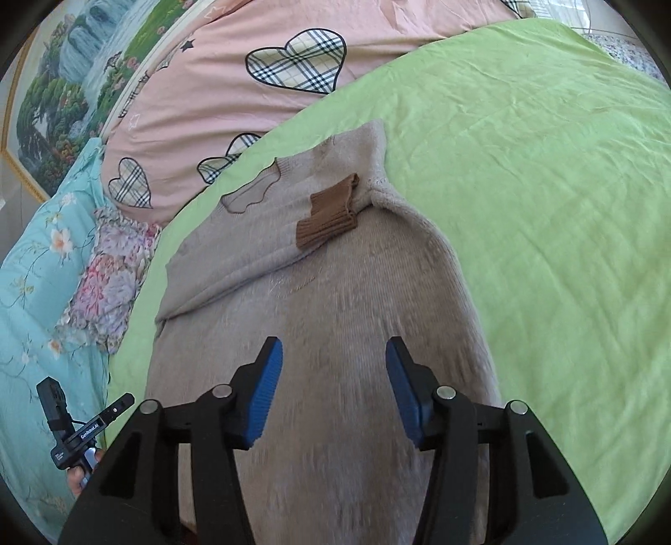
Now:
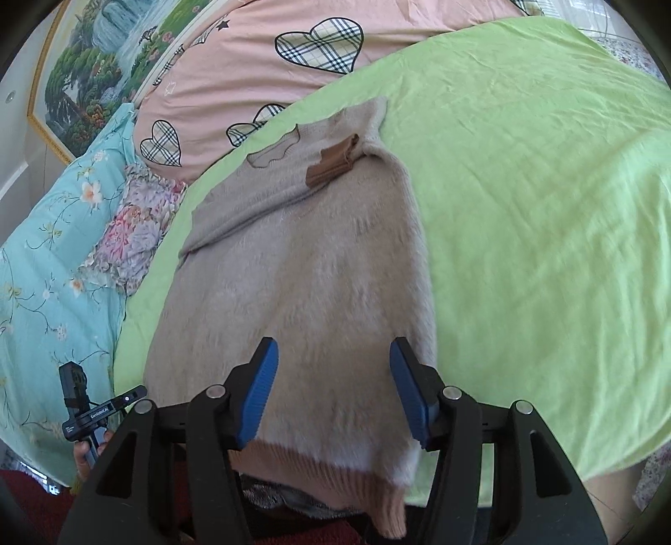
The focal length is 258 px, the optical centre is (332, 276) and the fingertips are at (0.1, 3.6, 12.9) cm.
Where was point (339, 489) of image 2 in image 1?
out of view
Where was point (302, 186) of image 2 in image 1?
[292, 249]
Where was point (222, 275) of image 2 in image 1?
[204, 364]
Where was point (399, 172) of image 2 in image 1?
[430, 237]
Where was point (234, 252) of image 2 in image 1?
[216, 334]
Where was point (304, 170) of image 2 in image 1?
[293, 227]
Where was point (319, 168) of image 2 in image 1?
[313, 225]
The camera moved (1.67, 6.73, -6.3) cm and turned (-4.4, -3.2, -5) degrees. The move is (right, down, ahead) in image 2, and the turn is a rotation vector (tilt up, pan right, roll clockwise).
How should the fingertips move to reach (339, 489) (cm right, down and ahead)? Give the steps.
Same point in image 1: out of view, so can't triangulate
Estimated depth ≈ 10.5 cm
Right of the camera ≈ 0.3 cm
Down from the camera ≈ 11.6 cm
Offset = (right, down, depth) - fingertips = (0.3, 11.6, 10.5) - (0.1, 3.6, 12.9) = (0.2, 8.0, -2.4) cm
Between the fingers? no
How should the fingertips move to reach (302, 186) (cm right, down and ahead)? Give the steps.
Same point in image 1: (292, 249)
Lens distortion: too large to triangulate
Estimated depth ≈ 32.1 cm
Right of the camera ≈ -4.0 cm
Down from the camera ≈ -11.8 cm
Offset = (right, down, depth) - fingertips = (-4.0, -11.8, 32.1) - (0.1, 3.6, 12.9) = (-4.1, -15.4, 19.2) cm
Between the fingers? no
